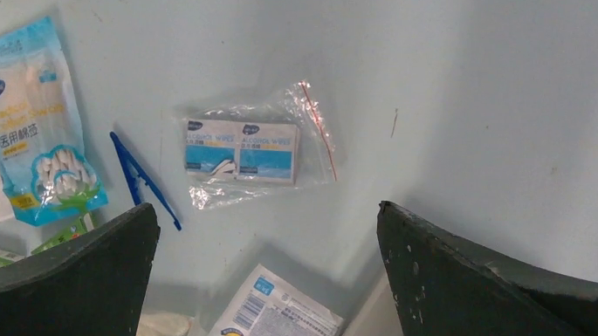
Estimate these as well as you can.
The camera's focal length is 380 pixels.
Input: Sideways adjustment for the blue swab packet near (34,122)?
Output: left 20.7 cm
Input: remaining fingertip advance to the blue swab packet near (34,122)?
Output: about 15.8 cm
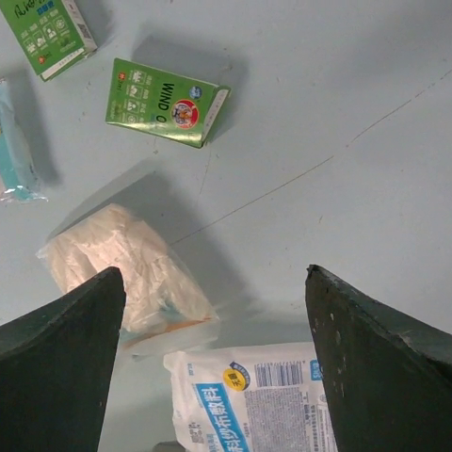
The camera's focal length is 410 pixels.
Input: Sideways adjustment for the blue-and-white packet near (255,400)?
Output: right 2.6 cm
